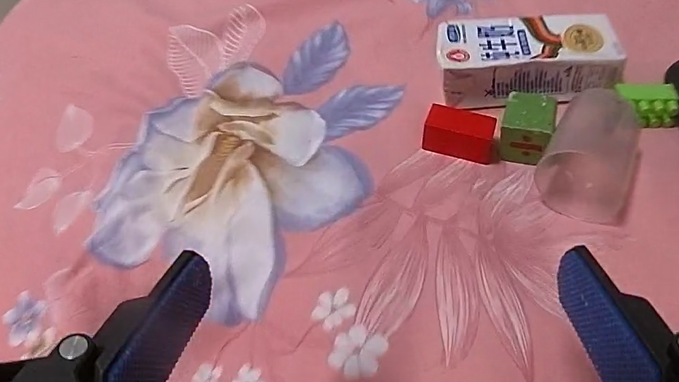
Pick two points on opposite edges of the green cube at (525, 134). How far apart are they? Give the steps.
Physical size ~ 4.0 cm
Endpoints: (522, 162), (532, 94)
Size in pixels = sqrt((532 - 522)**2 + (162 - 94)**2) = 69 px
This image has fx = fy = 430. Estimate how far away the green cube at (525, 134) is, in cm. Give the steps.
Distance = focal length * physical size / size in pixels = 430 * 4.0 / 69 = 24.9 cm
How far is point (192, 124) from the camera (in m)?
0.304
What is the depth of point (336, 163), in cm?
25.2
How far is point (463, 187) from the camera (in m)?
0.230
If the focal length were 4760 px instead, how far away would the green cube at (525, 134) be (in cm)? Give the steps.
Distance = focal length * physical size / size in pixels = 4760 * 4.0 / 69 = 275.9 cm
